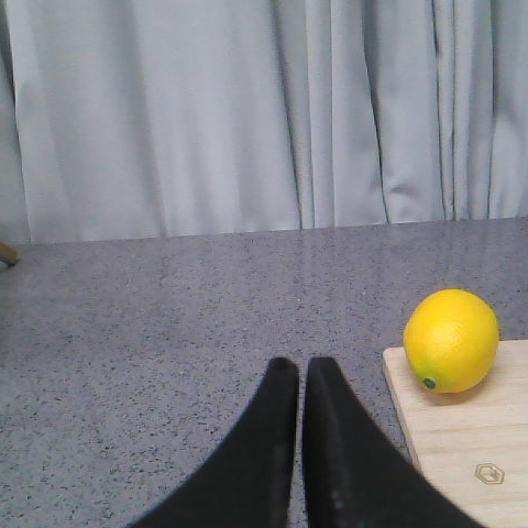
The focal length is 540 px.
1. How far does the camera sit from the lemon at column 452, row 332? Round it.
0.38 meters
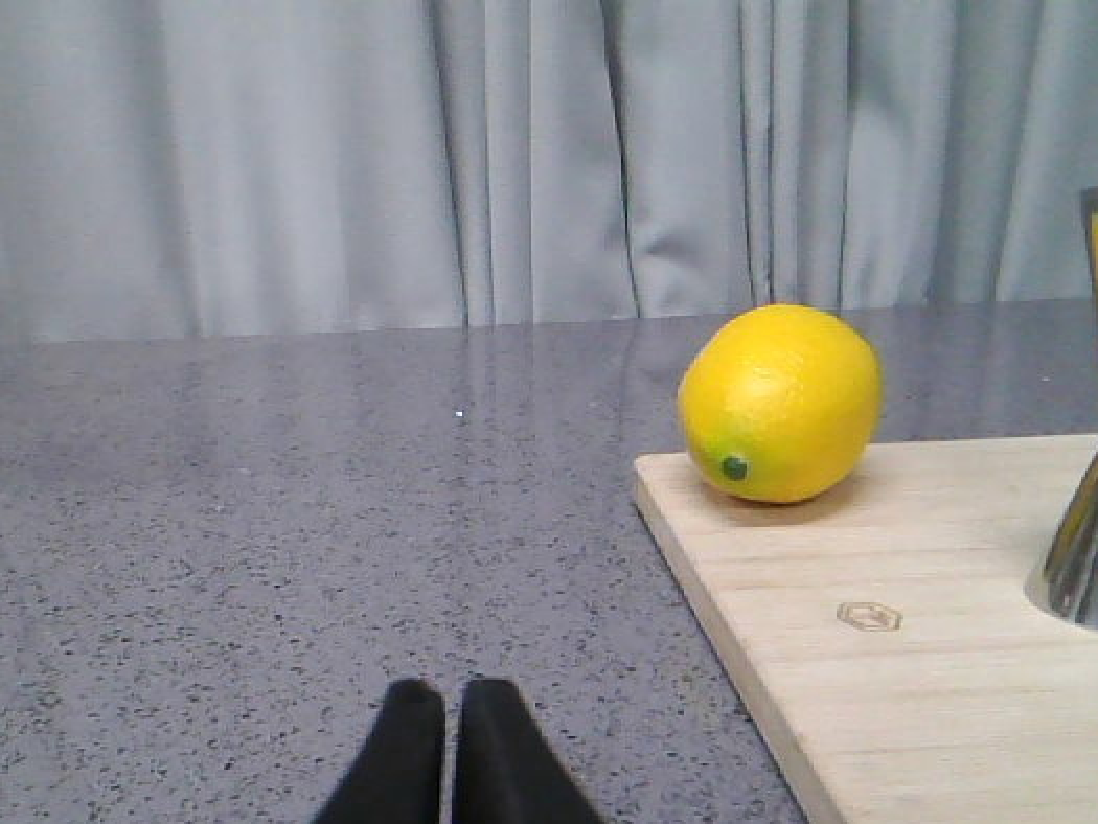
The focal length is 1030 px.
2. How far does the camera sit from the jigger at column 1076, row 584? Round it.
0.29 meters
